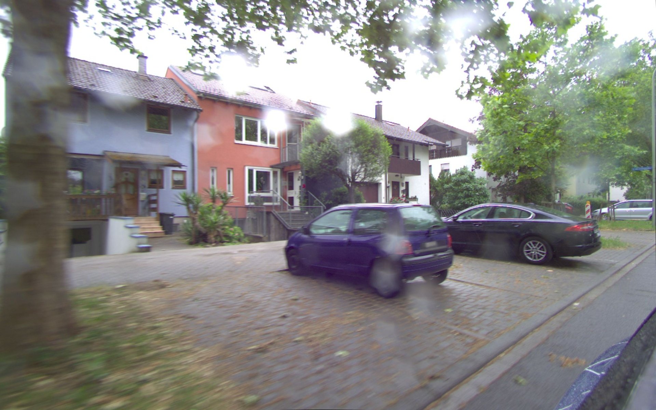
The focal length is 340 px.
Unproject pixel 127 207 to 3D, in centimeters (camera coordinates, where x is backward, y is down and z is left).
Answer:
(-1509, 29, 870)

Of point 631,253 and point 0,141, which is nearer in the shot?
point 631,253

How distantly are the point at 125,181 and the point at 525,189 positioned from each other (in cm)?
2844

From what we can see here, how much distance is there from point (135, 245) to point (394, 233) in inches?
325

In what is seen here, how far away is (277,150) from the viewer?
19884mm

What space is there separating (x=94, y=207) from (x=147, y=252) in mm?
6371

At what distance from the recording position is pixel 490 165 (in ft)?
43.8

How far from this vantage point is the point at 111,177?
1459cm

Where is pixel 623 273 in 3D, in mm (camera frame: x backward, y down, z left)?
(-7040, 1453, -6215)

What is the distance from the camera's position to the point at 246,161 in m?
18.6

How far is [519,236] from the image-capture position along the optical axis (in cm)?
829

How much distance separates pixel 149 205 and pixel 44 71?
45.1 feet

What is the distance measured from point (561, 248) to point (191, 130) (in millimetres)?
15601

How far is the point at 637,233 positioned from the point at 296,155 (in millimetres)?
16328

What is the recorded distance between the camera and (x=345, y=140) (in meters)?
15.2

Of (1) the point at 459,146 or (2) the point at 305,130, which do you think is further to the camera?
(1) the point at 459,146

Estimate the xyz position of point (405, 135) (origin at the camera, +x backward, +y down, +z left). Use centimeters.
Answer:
(-2298, -429, -553)

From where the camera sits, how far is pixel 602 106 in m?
12.4

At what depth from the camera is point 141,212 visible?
15.2 m

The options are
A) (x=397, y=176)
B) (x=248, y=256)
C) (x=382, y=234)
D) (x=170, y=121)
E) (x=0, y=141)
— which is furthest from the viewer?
(x=397, y=176)

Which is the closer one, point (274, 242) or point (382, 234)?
point (382, 234)

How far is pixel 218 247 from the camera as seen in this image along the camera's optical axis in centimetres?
1014

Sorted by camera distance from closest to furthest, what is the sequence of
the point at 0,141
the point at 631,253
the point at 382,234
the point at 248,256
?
1. the point at 382,234
2. the point at 248,256
3. the point at 631,253
4. the point at 0,141
